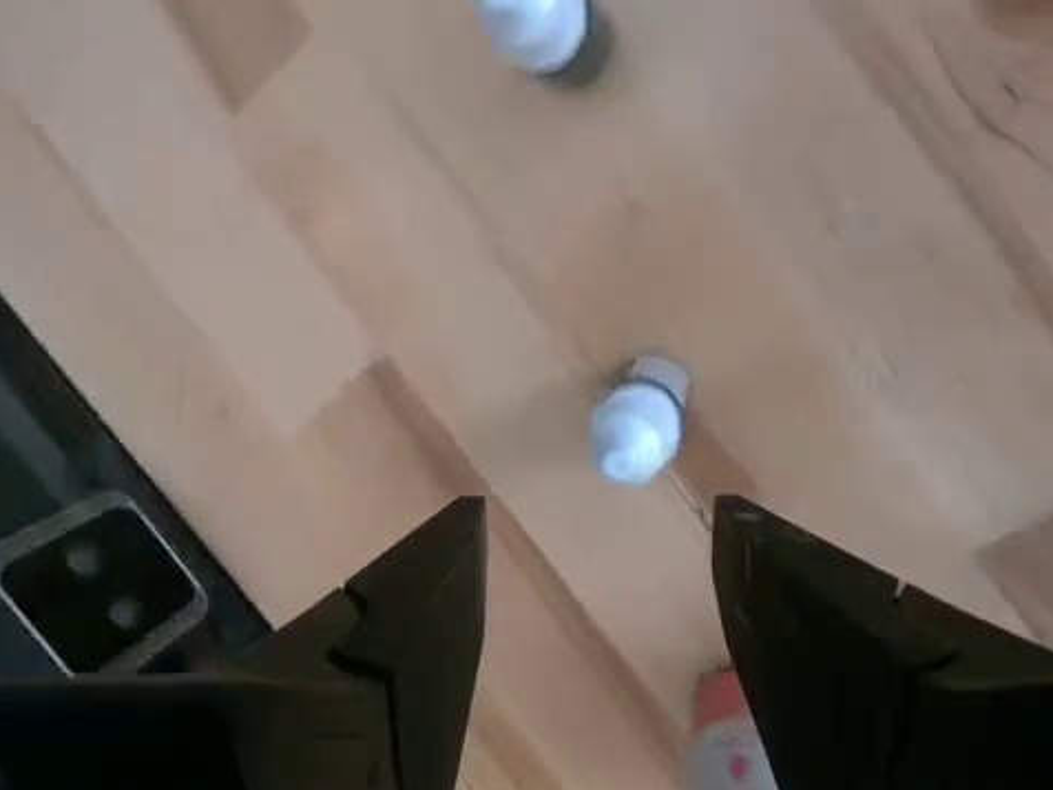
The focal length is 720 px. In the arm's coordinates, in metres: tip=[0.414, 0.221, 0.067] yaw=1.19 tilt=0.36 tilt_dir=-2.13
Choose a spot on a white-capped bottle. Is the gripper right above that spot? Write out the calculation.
White-capped bottle: at (640, 428)
Where the gripper would land: (641, 466)
Gap right in the picture ~ -0.001 m
Gap up in the picture ~ 0.007 m
Picture right, in the arm's axes = (cos(yaw), sin(yaw)) = (cos(1.19), sin(1.19)) = (0.372, 0.928)
Picture up, in the arm's axes = (-sin(yaw), cos(yaw)) = (-0.928, 0.372)
Move = gap right * picture right + gap up * picture up = -0.001 * (0.372, 0.928) + 0.007 * (-0.928, 0.372) = (-0.007, 0.002) m
Target = tip + move = (0.414, 0.221) + (-0.007, 0.002) = (0.407, 0.223) m
Distance to move = sqrt((-0.007)**2 + 0.002**2) = 0.007 m
Lined up (within 0.02 m)? 0.007 < 0.02, so yes
